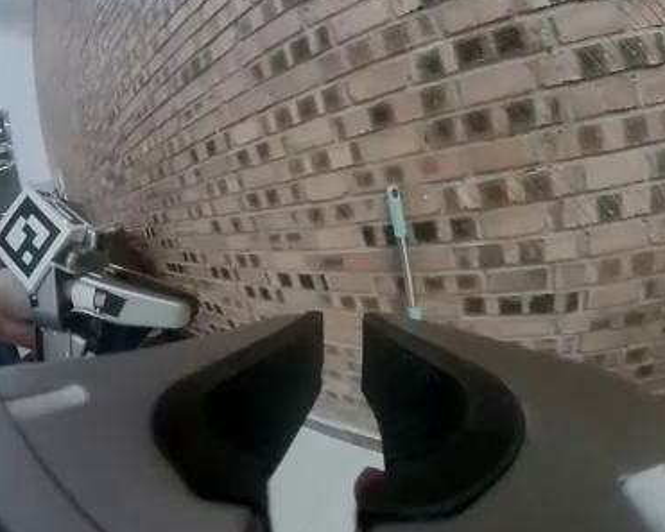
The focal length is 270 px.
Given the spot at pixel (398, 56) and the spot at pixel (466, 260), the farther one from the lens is the spot at pixel (466, 260).
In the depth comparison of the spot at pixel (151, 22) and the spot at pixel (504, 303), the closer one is the spot at pixel (504, 303).
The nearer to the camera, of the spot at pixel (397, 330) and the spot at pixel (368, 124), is the spot at pixel (397, 330).
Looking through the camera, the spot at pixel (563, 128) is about 30.3 centimeters away.
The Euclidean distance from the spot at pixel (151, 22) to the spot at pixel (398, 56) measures 94.0 centimeters.
